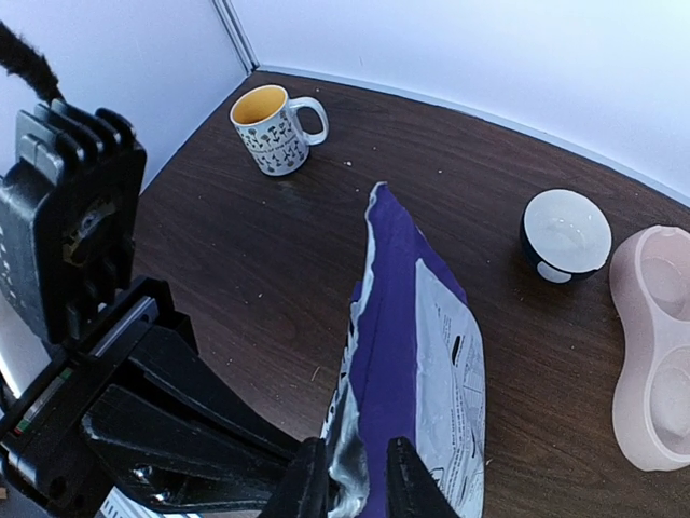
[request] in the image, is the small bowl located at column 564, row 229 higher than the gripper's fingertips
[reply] yes
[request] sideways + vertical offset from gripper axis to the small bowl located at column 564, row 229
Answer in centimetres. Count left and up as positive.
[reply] -26.4, -4.4
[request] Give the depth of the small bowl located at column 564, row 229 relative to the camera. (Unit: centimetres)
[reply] 40.3
